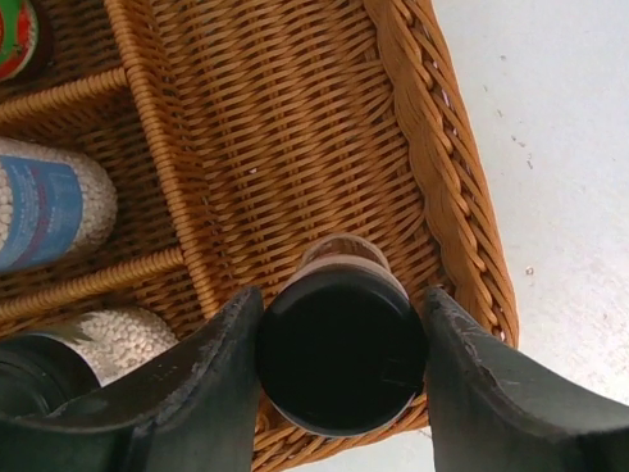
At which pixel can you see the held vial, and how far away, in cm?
[340, 367], 12.9 cm

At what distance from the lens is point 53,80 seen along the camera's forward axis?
12.07 inches

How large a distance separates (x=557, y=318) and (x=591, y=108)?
0.11 meters

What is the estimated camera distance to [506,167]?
28.6 cm

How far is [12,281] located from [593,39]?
340 millimetres

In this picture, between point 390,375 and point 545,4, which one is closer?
point 390,375

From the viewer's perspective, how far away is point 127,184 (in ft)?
1.00

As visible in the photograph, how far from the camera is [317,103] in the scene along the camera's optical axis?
0.946ft

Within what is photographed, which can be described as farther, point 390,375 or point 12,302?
point 12,302

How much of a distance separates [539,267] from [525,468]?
9.76 inches

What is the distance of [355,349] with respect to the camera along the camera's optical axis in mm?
129

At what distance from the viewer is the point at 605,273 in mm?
283

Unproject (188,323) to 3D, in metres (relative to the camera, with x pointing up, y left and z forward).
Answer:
(-0.048, 0.067, 0.304)

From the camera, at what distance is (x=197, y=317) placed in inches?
11.99

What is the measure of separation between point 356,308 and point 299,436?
5.44 inches

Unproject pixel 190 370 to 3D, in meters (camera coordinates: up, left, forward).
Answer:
(-0.022, 0.020, 0.091)

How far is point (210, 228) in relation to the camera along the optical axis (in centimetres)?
27.6

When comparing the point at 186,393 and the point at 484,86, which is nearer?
the point at 186,393
